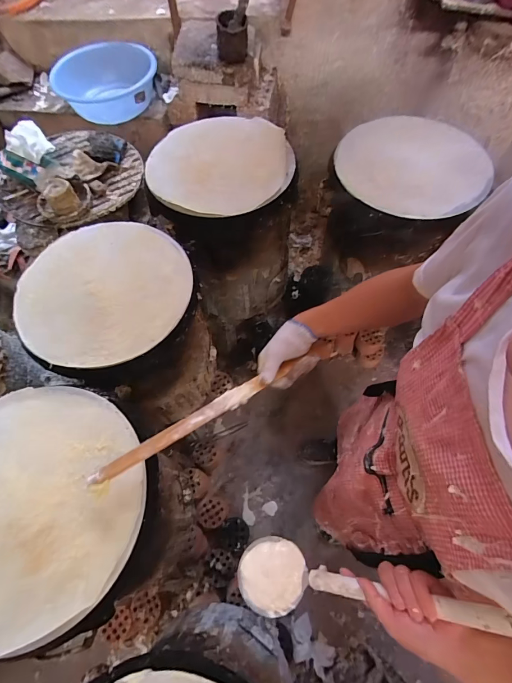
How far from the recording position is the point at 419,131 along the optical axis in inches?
38.62

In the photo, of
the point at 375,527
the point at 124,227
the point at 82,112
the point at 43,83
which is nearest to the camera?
the point at 375,527

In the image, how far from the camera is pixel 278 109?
1374mm

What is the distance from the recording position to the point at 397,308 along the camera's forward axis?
534mm

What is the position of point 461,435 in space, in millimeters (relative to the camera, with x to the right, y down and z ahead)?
(176, 80, 298)

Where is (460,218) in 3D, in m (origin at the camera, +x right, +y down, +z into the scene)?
(0.496, -0.299, 0.847)

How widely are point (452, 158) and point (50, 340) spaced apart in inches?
42.66

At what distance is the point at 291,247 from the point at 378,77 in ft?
2.25

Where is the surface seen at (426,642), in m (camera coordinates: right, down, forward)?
(0.176, 0.310, 0.360)

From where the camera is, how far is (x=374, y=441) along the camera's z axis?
20.98 inches

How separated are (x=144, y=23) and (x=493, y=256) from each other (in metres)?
1.60

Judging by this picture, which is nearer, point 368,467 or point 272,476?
point 368,467

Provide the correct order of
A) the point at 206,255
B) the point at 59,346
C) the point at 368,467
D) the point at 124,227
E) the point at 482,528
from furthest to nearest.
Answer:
the point at 206,255 → the point at 124,227 → the point at 59,346 → the point at 368,467 → the point at 482,528

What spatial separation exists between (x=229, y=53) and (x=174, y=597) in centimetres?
188.5

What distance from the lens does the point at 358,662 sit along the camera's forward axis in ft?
3.49

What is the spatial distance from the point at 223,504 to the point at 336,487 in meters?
0.75

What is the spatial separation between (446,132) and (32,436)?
4.103 feet

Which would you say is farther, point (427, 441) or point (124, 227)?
point (124, 227)

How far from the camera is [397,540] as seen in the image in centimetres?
49.1

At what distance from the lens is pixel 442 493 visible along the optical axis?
12.34 inches

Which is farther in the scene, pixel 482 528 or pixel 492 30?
pixel 492 30

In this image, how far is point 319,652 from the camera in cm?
109.1

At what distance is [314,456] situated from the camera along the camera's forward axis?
133.5cm
